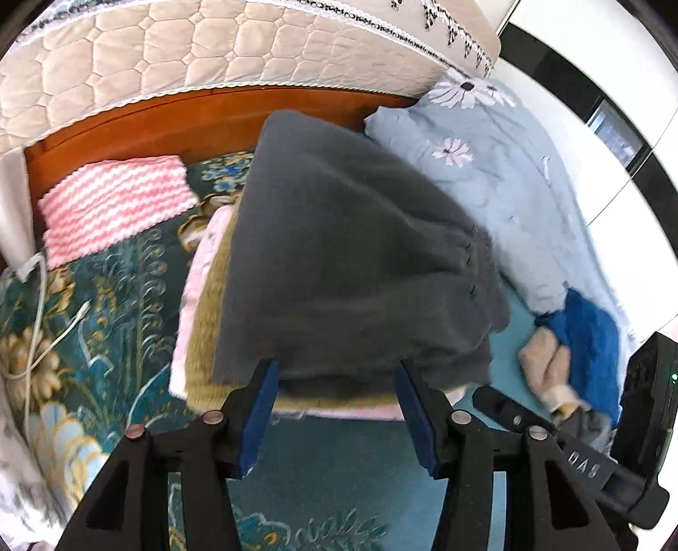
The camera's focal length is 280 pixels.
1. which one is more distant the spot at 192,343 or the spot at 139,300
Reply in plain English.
The spot at 139,300 is the more distant one.
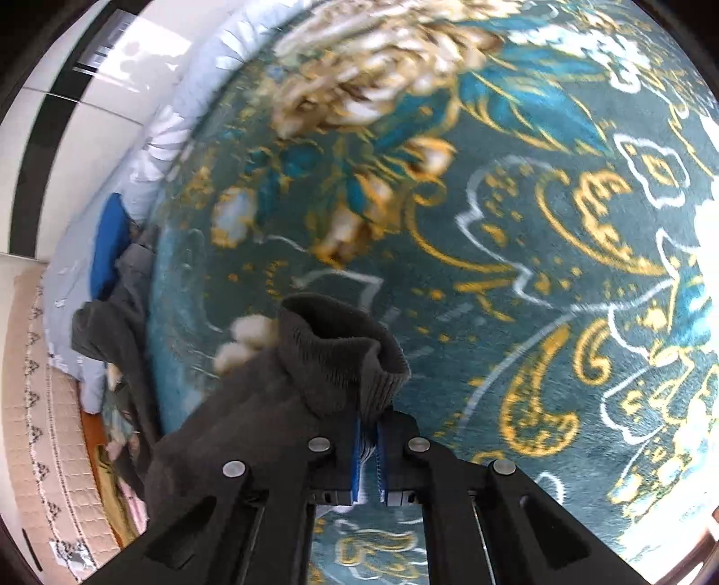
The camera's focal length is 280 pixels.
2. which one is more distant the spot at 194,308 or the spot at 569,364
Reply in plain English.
The spot at 194,308 is the more distant one.
